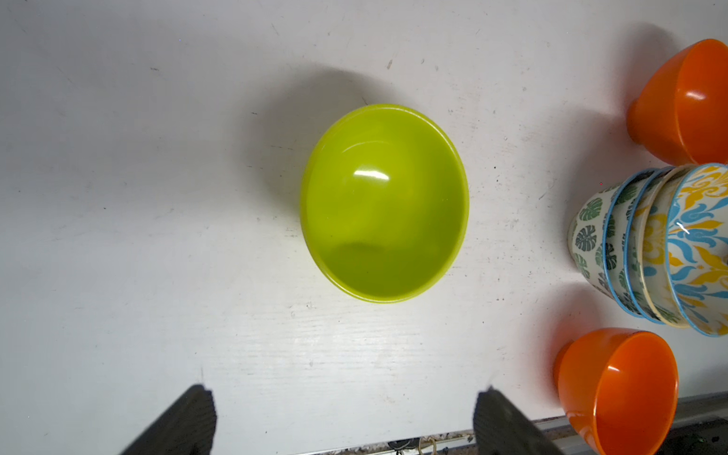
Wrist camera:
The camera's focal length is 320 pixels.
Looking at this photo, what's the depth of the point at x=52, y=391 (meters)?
0.181 m
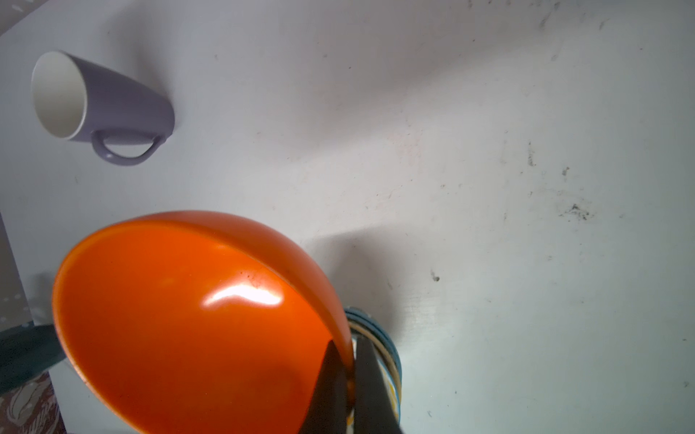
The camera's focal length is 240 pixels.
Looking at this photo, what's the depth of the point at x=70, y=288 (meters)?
0.086 m
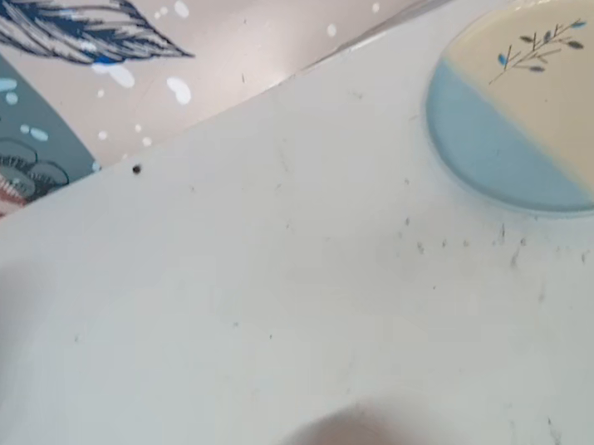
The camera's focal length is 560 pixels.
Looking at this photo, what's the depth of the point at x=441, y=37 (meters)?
0.504 m
